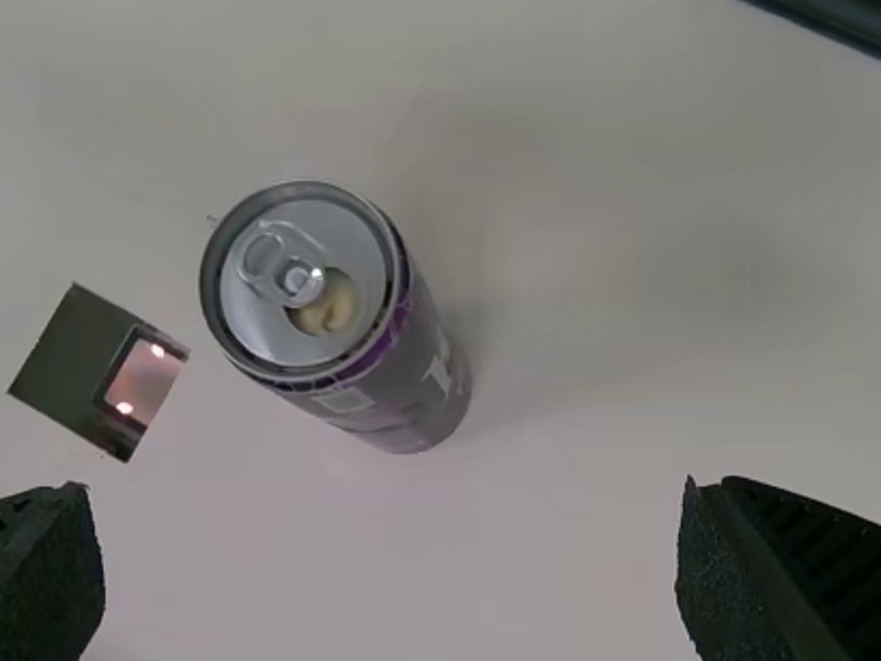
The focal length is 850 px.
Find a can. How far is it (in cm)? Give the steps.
Location: (315, 300)
Endpoints: (245, 373), (421, 277)
Span in the image = √((421 − 245)² + (373 − 277)²) = 200 px
True span ≈ 5.4 cm
Distance = focal length × true span ÷ span in the image = 850 × 5.4 ÷ 200 = 22.9 cm
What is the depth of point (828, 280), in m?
0.353
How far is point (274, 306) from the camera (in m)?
0.225
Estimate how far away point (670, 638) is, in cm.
34.3
